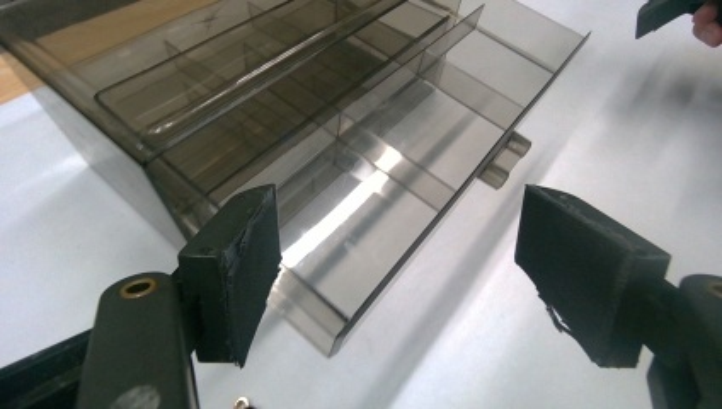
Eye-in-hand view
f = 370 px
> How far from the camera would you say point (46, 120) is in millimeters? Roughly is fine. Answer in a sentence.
The depth is 267 millimetres.
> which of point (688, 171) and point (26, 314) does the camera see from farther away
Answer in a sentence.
Point (688, 171) is further away.
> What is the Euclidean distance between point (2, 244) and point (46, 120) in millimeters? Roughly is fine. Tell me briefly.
About 104 millimetres, straight-line.
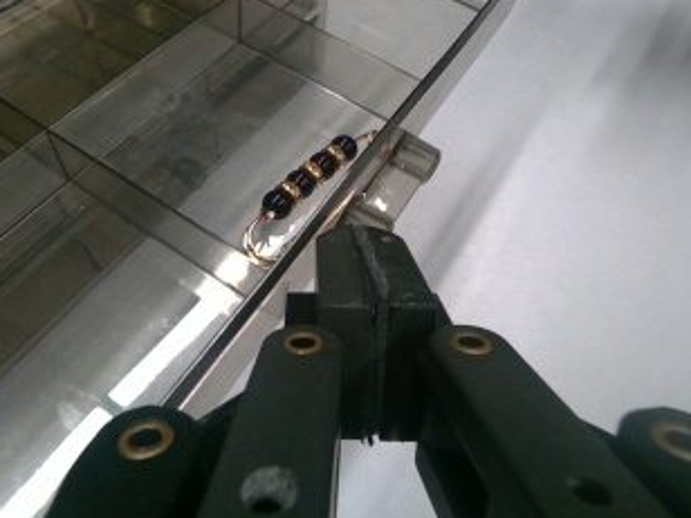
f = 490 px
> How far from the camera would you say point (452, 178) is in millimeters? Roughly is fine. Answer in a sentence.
The depth is 228 millimetres.
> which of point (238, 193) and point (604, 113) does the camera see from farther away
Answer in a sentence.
Point (604, 113) is further away.
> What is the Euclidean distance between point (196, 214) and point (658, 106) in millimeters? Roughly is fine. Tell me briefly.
About 247 millimetres, straight-line.
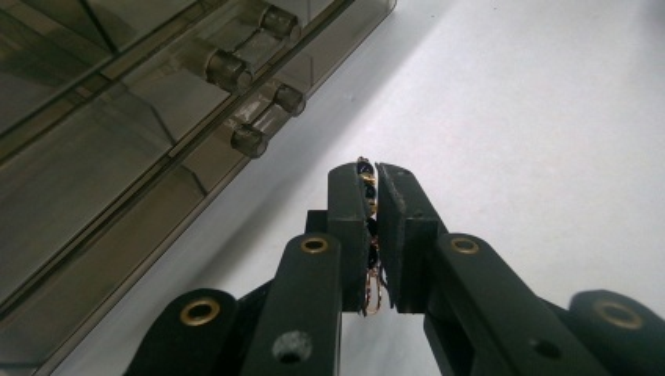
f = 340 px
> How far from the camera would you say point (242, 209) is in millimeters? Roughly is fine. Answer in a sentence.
The depth is 137 millimetres.
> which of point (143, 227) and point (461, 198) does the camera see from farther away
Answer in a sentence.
Point (461, 198) is further away.
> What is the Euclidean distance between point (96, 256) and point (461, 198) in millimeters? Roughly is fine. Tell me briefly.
About 132 millimetres, straight-line.
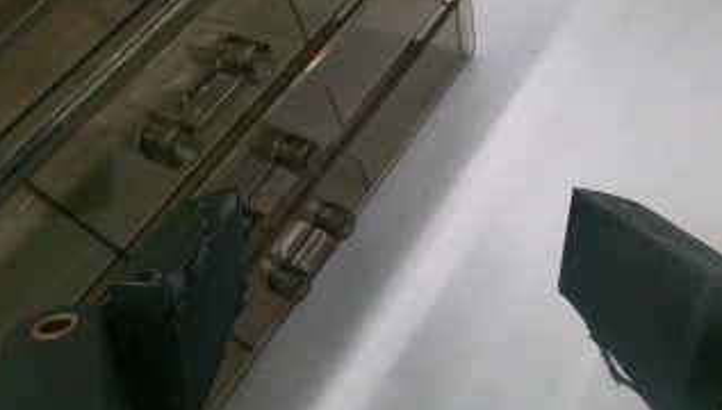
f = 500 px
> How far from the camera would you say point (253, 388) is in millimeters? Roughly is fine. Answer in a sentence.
The depth is 158 millimetres.
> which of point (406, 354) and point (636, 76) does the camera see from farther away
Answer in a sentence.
Point (636, 76) is further away.
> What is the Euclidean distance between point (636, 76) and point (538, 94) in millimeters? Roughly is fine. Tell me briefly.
About 36 millimetres, straight-line.
